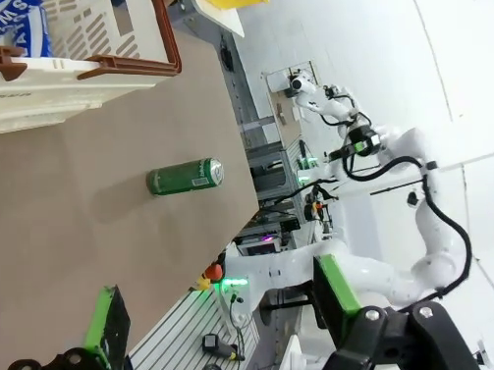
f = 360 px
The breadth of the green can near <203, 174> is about two inches.
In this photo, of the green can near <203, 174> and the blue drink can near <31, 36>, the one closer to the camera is the blue drink can.
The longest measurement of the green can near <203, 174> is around six inches.
